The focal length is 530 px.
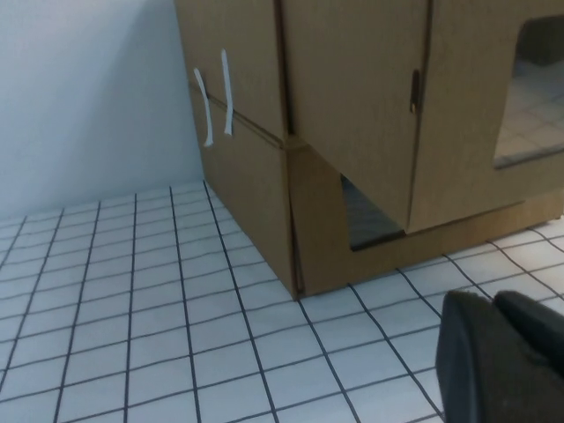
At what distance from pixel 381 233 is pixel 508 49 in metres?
0.25

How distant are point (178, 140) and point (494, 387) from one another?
68.9cm

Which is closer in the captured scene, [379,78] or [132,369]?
[379,78]

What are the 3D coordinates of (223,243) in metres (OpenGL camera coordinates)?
(-0.058, -0.027, -0.575)

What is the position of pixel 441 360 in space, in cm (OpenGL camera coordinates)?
(3.5, -3.0, -11.5)

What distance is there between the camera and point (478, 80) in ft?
0.80

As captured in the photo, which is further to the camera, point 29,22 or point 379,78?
point 29,22

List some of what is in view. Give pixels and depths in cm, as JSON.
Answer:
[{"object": "cardboard sleeve", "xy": [256, 79], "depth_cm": 42.1}]

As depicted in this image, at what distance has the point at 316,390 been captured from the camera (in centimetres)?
36.1

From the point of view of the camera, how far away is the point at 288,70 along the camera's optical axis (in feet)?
1.22

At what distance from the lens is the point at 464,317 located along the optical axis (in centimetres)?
9.9

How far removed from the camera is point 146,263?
1.822 ft

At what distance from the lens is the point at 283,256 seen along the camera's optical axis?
45.6 cm

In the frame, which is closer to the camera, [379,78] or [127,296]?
[379,78]

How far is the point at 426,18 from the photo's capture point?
22.0 cm

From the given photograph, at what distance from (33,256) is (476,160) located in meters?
0.50

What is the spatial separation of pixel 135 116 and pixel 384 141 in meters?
0.51

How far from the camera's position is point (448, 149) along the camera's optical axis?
0.842 ft
